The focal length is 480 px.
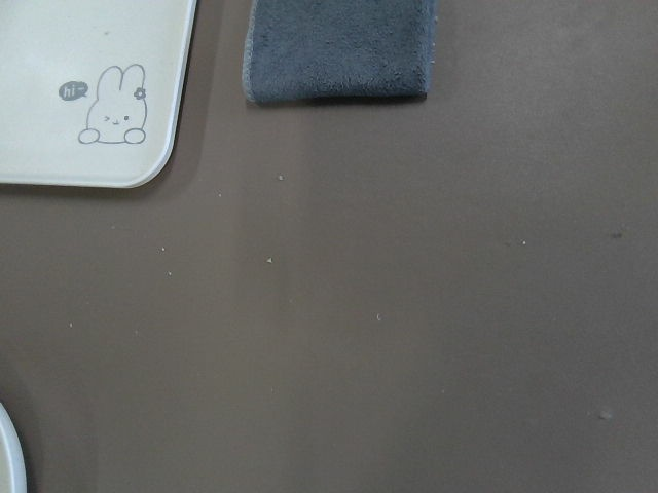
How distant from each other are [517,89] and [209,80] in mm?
210

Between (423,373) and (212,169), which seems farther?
(212,169)

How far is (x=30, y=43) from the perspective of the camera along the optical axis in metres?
0.398

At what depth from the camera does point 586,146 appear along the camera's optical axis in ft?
0.877

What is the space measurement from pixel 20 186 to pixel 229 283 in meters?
0.205

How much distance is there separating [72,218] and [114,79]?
0.366 ft

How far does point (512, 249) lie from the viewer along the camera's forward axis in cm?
26.9

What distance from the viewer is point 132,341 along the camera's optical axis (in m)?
0.327

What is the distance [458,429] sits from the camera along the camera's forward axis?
262mm

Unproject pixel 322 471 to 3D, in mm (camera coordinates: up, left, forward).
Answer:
(-133, 5, 278)

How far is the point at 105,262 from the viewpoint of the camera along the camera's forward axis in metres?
0.343

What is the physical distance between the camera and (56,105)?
14.89 inches

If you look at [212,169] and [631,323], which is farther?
[212,169]

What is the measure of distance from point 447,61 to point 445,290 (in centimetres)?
14.4

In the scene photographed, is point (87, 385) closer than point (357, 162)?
No

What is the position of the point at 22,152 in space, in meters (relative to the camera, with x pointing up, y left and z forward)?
(0.074, 0.246, 0.379)

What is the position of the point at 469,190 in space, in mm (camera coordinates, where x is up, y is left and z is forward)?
(32, -82, 281)

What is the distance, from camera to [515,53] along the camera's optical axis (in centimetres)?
28.7

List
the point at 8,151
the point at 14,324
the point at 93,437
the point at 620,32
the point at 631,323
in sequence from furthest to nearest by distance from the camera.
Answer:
the point at 8,151 → the point at 14,324 → the point at 93,437 → the point at 620,32 → the point at 631,323

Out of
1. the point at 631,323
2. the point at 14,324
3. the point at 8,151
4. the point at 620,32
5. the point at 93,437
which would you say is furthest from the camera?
the point at 8,151

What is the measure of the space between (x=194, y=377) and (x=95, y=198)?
0.512 ft

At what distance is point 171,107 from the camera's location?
0.337 metres

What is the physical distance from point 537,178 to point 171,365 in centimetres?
25.7
